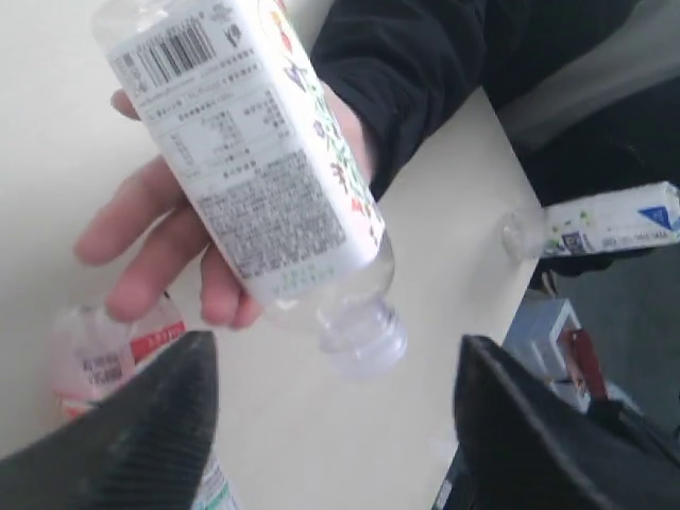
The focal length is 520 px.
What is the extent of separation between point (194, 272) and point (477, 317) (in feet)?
1.065

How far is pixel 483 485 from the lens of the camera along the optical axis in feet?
0.333

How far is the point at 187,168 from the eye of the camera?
0.159m

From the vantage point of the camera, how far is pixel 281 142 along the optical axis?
153 millimetres

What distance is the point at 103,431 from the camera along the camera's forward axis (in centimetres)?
7.6

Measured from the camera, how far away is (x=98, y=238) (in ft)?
0.624

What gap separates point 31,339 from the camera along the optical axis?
26.9 cm

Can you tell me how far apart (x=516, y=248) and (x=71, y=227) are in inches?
18.58

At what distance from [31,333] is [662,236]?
0.529 m

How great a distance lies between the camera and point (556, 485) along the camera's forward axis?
7.2 cm

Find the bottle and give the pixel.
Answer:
(256, 159)

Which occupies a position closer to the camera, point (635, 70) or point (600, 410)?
point (600, 410)

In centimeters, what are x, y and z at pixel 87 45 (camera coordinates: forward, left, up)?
(31.3, 14.8, 11.0)

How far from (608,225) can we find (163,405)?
55.0 cm

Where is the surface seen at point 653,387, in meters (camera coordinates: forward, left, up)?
(2.651, -1.584, -0.784)

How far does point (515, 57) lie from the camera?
0.579 meters

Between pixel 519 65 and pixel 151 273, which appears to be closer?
pixel 151 273

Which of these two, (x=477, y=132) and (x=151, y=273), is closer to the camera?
(x=151, y=273)
